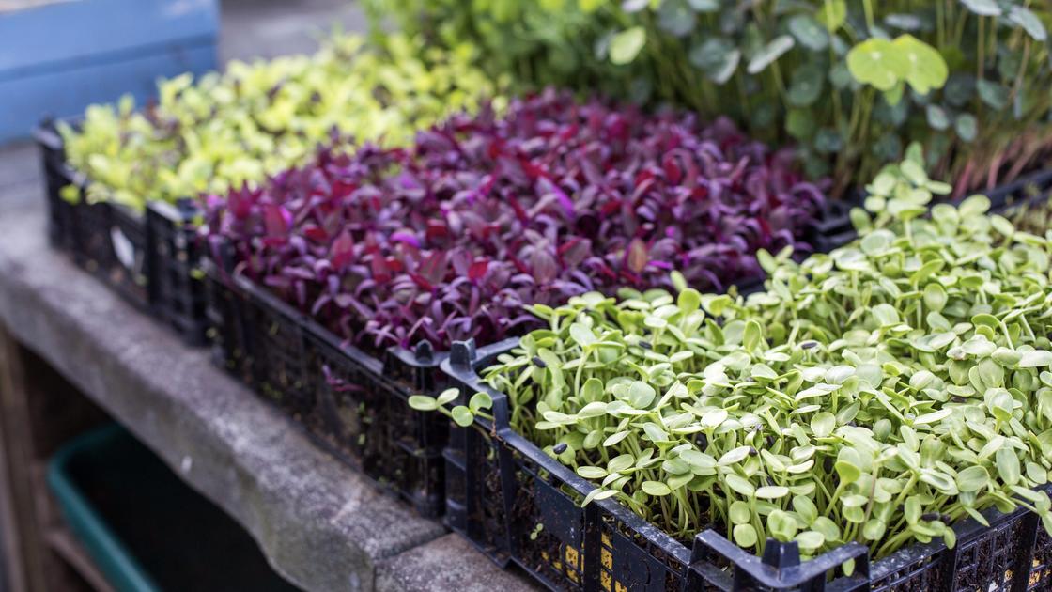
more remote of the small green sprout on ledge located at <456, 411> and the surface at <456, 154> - The surface at <456, 154>
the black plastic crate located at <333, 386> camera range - 97.4 cm
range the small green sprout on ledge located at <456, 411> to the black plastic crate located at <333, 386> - 14.1 cm
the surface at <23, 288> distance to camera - 126.2 cm
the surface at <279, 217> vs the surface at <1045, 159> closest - The surface at <279, 217>
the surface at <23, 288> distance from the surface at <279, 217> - 33.4 cm
